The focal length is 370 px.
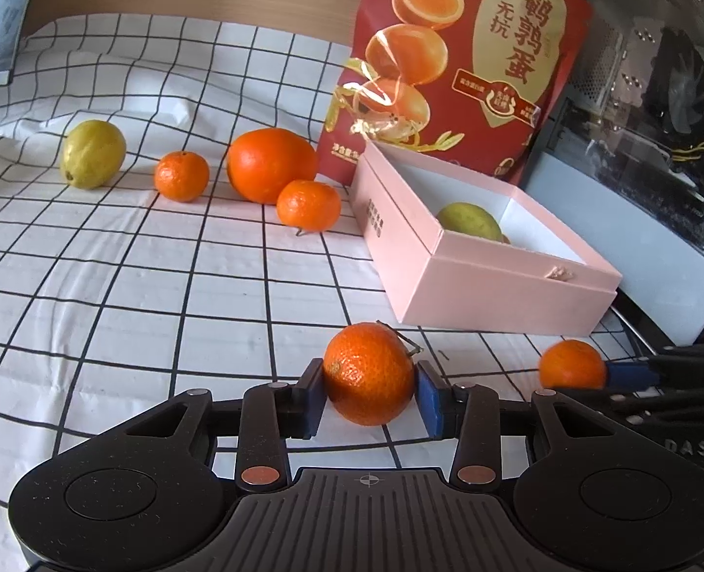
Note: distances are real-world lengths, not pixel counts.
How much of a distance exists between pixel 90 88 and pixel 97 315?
1.072 ft

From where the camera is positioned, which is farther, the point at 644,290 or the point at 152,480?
the point at 644,290

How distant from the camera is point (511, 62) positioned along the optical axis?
12.85 inches

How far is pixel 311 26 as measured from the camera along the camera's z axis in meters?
0.369

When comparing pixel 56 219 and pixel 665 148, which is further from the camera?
pixel 665 148

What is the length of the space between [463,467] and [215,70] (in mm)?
476

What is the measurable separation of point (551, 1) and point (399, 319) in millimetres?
419

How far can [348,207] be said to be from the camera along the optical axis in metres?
0.367

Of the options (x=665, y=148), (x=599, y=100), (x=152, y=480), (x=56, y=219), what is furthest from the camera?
(x=599, y=100)

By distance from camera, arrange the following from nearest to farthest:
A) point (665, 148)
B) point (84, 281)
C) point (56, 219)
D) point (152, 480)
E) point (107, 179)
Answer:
point (152, 480)
point (84, 281)
point (56, 219)
point (107, 179)
point (665, 148)

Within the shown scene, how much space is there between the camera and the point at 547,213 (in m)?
0.351

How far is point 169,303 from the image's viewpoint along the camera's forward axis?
184 mm

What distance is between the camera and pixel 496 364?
22.2 centimetres

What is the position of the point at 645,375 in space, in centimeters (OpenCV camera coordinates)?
(18.8, 5.9, 17.5)

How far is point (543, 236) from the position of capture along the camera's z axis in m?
0.357

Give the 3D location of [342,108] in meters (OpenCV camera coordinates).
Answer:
(-0.012, -0.202, 0.383)

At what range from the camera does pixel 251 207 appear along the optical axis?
30.5cm

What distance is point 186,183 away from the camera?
0.856ft

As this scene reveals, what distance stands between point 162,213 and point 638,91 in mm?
495

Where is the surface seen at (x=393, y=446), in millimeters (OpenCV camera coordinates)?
(18, 72, 152)

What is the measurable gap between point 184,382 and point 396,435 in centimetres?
9.9

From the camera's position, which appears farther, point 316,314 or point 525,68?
point 525,68

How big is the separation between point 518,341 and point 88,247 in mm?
310
